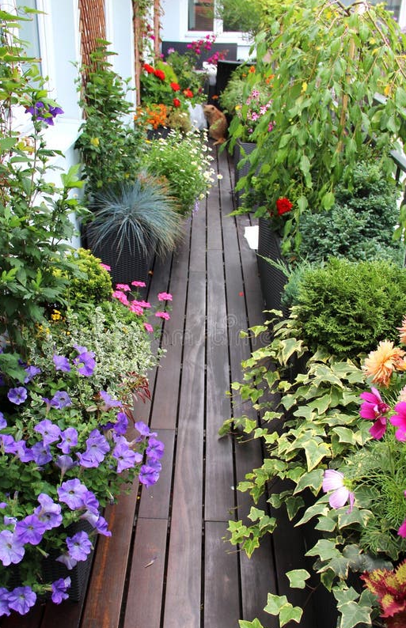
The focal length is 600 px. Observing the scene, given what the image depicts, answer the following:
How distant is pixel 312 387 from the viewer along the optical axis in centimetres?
203

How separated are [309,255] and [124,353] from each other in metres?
1.07

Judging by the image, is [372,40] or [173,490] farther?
[372,40]

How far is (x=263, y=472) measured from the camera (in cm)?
203

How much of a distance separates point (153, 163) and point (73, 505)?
314 cm

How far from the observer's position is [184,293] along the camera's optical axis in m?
3.81

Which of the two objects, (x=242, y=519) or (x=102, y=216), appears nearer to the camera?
(x=242, y=519)

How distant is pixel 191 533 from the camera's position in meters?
2.01

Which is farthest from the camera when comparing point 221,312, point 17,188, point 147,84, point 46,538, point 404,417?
point 147,84

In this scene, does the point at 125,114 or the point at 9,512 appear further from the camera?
the point at 125,114

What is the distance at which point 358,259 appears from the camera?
268cm

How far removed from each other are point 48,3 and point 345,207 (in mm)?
1921

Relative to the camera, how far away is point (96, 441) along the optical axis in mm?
1666

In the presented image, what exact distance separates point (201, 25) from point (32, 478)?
384 inches

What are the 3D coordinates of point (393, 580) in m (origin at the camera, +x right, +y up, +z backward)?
(0.38, -0.53, -1.20)

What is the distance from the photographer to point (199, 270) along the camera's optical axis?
4.15m

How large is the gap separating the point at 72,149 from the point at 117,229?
516 mm

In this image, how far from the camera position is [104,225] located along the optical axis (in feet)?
11.5

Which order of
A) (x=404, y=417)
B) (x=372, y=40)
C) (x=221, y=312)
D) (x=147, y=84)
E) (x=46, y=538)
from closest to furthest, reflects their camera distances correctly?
(x=404, y=417), (x=46, y=538), (x=372, y=40), (x=221, y=312), (x=147, y=84)

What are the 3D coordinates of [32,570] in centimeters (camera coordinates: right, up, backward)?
(-43, -65, -150)

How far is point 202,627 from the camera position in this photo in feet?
5.56

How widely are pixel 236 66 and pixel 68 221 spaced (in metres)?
6.33

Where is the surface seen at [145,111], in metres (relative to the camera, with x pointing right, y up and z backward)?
(-0.54, 1.87, -5.63)
